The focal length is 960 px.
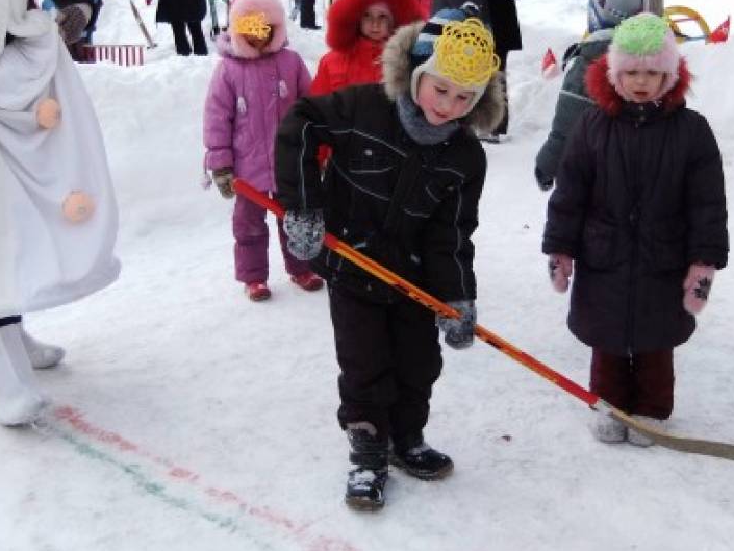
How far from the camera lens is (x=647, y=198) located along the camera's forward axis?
313 cm

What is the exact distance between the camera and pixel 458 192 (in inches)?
118

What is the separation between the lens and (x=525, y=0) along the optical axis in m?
18.7

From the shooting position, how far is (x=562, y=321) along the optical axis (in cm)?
449

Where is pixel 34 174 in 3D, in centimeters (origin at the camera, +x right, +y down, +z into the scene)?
(-119, -37, 349)

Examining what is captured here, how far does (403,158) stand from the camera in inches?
115

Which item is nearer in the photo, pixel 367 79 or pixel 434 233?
pixel 434 233

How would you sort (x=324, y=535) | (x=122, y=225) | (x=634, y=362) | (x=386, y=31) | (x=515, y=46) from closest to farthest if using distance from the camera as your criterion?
1. (x=324, y=535)
2. (x=634, y=362)
3. (x=386, y=31)
4. (x=122, y=225)
5. (x=515, y=46)

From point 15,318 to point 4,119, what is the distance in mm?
718

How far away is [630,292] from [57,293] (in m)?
2.00

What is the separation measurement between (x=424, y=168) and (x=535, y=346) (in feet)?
5.10

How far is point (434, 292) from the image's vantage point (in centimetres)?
308

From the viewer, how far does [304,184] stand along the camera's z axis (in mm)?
2906

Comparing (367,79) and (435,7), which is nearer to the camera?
(367,79)

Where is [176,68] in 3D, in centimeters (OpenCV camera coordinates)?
(-142, -155, 717)

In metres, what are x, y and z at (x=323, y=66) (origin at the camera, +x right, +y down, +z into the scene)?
(-0.21, -1.02, 4.66)

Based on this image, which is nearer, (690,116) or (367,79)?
(690,116)

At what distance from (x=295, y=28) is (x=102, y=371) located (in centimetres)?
741

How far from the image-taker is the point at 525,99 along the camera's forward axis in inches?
335

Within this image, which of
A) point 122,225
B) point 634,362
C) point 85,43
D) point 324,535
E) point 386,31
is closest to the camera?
point 324,535

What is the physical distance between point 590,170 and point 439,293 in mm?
686

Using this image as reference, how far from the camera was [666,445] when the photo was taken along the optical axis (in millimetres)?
3310

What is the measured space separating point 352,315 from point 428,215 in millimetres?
396
